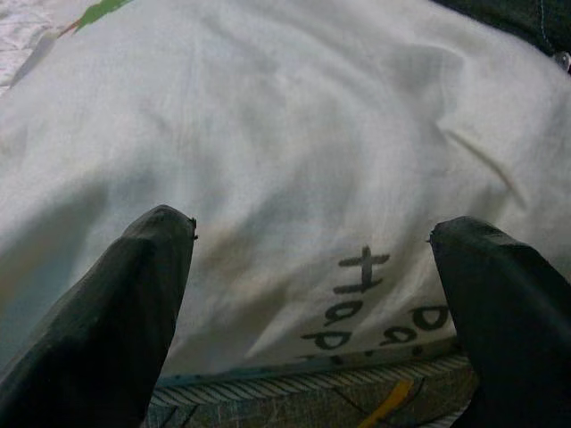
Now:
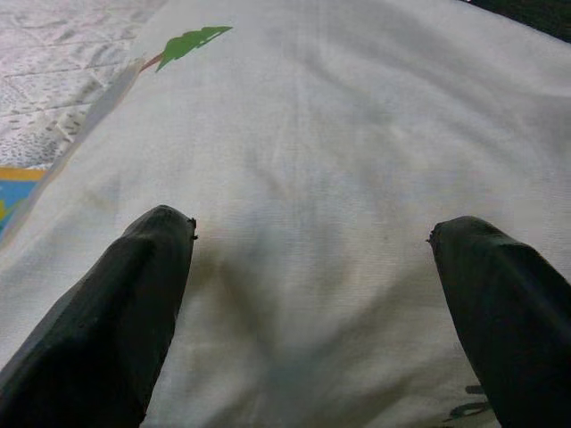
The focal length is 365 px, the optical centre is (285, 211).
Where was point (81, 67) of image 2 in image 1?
[19, 47]
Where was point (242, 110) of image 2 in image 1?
[142, 64]
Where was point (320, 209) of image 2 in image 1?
[200, 141]
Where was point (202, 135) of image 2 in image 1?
[105, 87]
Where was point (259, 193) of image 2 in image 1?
[148, 131]
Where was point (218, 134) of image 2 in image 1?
[118, 85]
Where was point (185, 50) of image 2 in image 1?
[99, 15]
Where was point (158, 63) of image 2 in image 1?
[75, 28]
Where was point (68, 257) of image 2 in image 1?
out of view
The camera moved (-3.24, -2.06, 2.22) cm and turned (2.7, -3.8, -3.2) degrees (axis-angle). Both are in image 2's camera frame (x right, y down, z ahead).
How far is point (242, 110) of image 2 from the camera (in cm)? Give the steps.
Same point in image 1: (142, 64)
Lens distortion: small
Corrected for the turn = (142, 64) rotated by (-2.7, 3.8, 3.2) degrees = (179, 80)
Shift in x = 179 - 242 = -63 px
Pixels from centre = 179 - 285 = -106 px
Depth = (focal length * move right - pixels from centre * move ahead) / shift = (365 * (-3.24) - (-106) * 2.22) / (-63) = (-1182.6 - (-235.32)) / (-63) = -947.28 / (-63) = 15.0 cm
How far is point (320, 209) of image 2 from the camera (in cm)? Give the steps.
Same point in image 1: (200, 141)
Lens distortion: small
Corrected for the turn = (200, 141) rotated by (-2.7, 3.8, 3.2) degrees = (229, 156)
Shift in x = 229 - 320 = -91 px
Pixels from centre = 229 - 285 = -56 px
Depth = (focal length * move right - pixels from centre * move ahead) / shift = (365 * (-3.24) - (-56) * 2.22) / (-91) = (-1182.6 - (-124.32)) / (-91) = -1058.28 / (-91) = 11.6 cm
